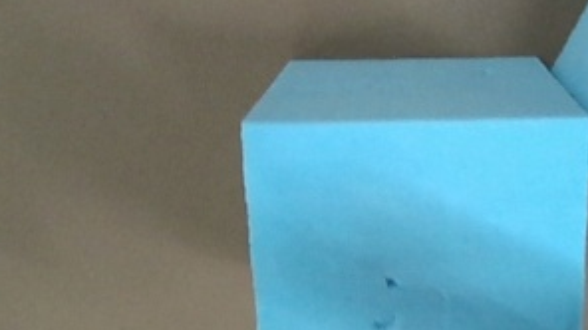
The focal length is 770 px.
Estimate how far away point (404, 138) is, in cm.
13.6
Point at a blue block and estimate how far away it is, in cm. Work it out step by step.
Location: (418, 229)
Endpoints: (249, 237), (585, 237)
Size in the image = 585 − 249 = 336 px
True size ≈ 6.1 cm
Distance from the camera = focal length × true size ÷ size in the image = 770 × 6.1 ÷ 336 = 14.0 cm
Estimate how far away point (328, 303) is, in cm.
14.3
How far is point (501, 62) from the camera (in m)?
0.187
